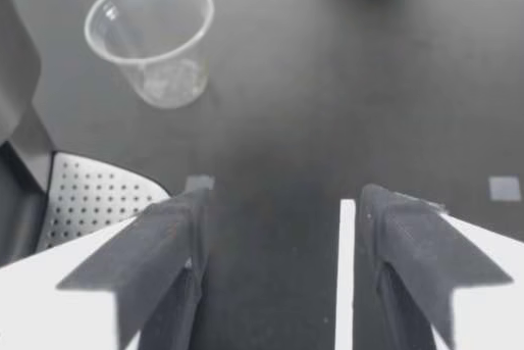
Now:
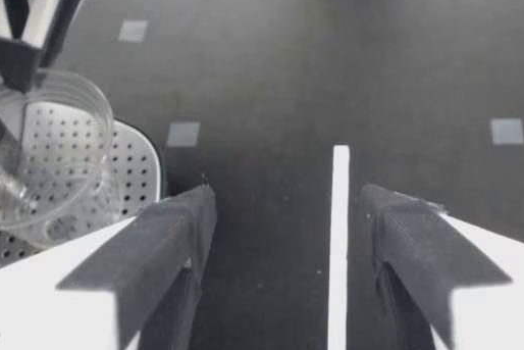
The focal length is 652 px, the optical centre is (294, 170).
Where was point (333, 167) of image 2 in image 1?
[340, 220]
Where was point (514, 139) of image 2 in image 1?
[511, 196]
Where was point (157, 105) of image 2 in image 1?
[175, 160]
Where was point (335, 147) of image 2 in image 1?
[342, 201]
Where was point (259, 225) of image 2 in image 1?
[269, 274]
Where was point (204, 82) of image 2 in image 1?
[220, 138]
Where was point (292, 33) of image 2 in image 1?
[303, 94]
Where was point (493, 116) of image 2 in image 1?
[492, 175]
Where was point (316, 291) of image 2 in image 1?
[322, 339]
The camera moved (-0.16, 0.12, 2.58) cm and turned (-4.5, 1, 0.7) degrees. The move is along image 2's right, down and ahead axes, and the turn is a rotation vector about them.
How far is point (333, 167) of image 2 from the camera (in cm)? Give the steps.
Same point in image 1: (340, 220)
Lens distortion: small
Without the rotation = (340, 220) rotated by (4.5, -1, -0.7) degrees = (329, 168)
Disparity in x = 329 − 333 = -4 px, too small to triangulate
Depth ≈ 41.5 cm
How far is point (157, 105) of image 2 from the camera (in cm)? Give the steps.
Same point in image 1: (175, 160)
Lens distortion: small
Without the rotation = (175, 160) rotated by (4.5, -1, -0.7) degrees = (162, 110)
Disparity in x = 162 − 157 = 5 px, too small to triangulate
Depth ≈ 45.3 cm
